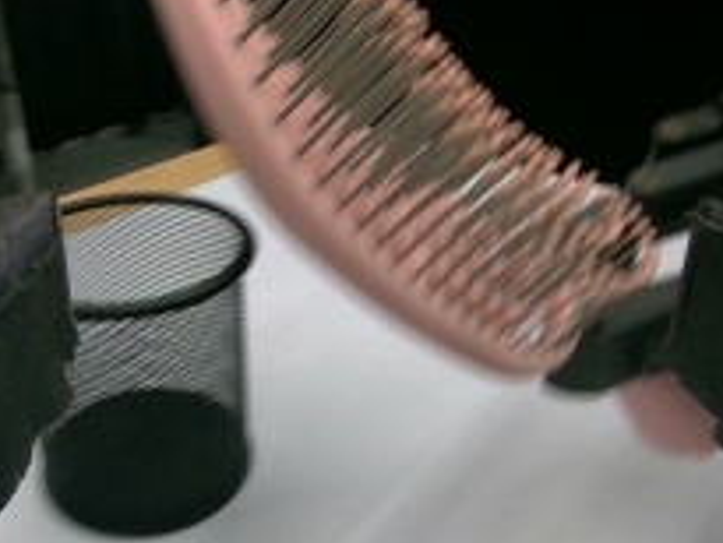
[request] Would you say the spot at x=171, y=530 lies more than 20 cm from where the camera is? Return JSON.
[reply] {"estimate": true}
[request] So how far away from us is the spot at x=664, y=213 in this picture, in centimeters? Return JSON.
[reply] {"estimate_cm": 21.5}
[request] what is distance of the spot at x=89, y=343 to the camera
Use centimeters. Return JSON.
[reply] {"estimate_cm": 23.4}
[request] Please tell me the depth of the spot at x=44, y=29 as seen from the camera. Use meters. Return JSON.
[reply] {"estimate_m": 2.147}
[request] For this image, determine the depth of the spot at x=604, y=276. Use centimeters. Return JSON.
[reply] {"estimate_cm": 17.8}
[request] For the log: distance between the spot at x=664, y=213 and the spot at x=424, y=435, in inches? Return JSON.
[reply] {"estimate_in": 6.1}
